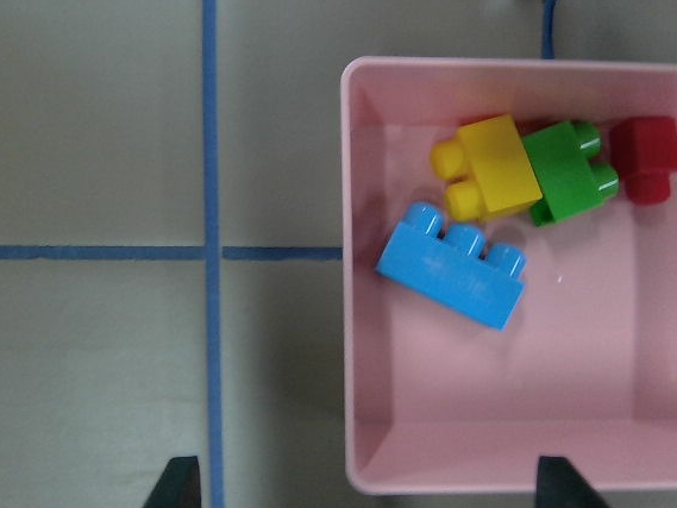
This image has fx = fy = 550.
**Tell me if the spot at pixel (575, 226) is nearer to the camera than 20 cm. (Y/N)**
N.

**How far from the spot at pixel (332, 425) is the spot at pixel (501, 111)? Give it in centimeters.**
It comes to 25.3 cm.

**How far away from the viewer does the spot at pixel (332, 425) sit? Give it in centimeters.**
About 41.2 cm from the camera.

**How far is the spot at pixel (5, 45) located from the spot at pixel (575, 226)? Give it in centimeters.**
approx 44.3 cm

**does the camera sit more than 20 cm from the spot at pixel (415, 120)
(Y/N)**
Y.

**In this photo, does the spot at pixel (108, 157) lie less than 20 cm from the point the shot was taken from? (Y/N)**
N.

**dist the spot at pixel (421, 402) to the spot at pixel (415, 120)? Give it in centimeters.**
It comes to 20.2 cm.

